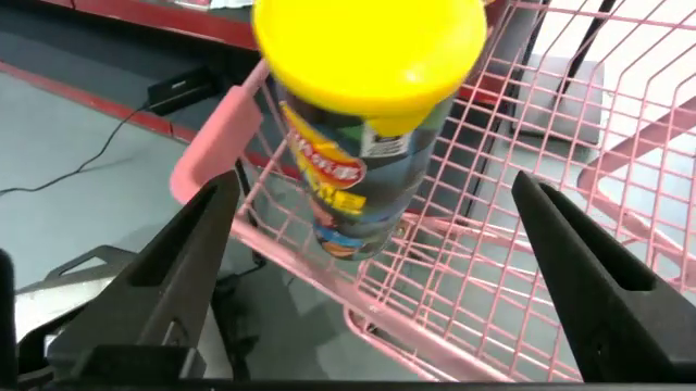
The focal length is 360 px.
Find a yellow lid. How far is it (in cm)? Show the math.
Pixel: (373, 58)
Opposite edges: (266, 58), (475, 58)
Size in the image = 475 − 266 = 209 px
True size ≈ 5.9 cm
Distance from the camera = focal length × true size ÷ size in the image = 360 × 5.9 ÷ 209 = 10.2 cm
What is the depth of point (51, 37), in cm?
130.5
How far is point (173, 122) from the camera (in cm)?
105.8
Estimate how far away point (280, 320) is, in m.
0.87
